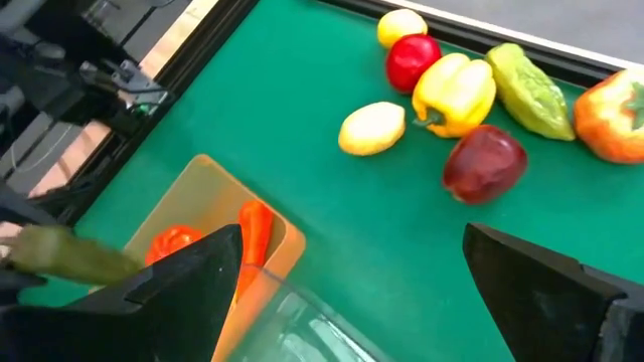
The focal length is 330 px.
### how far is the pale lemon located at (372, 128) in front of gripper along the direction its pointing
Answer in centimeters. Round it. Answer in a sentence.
For the fingertips to be even with the pale lemon located at (372, 128), the arm must advance 27 cm.

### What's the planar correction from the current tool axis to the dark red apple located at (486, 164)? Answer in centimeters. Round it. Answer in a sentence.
In the gripper's frame, pointing the fingers straight at the dark red apple located at (486, 164) calls for a shift of 13 cm right and 3 cm down.

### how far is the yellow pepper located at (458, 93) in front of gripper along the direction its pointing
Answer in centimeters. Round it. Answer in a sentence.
For the fingertips to be even with the yellow pepper located at (458, 93), the arm must advance 24 cm.

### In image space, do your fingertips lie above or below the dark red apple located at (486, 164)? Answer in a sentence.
The fingertips appear below the dark red apple located at (486, 164) in the frame.

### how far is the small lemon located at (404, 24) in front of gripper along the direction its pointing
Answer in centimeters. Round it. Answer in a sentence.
For the fingertips to be even with the small lemon located at (404, 24), the arm must advance 36 cm.

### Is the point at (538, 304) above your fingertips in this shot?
No.

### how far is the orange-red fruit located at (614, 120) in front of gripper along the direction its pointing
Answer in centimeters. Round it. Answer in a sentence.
For the fingertips to be even with the orange-red fruit located at (614, 120), the arm must advance 18 cm.

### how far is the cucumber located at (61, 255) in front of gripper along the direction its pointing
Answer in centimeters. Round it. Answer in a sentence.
For the fingertips to be even with the cucumber located at (61, 255), the arm must advance 10 cm.

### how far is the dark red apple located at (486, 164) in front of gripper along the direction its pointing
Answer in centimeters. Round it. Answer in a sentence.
For the fingertips to be even with the dark red apple located at (486, 164), the arm must advance 19 cm.

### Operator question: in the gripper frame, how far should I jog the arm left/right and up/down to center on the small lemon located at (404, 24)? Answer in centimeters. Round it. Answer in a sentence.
To center the small lemon located at (404, 24) on the tool axis, the gripper moves 8 cm right and 10 cm up.

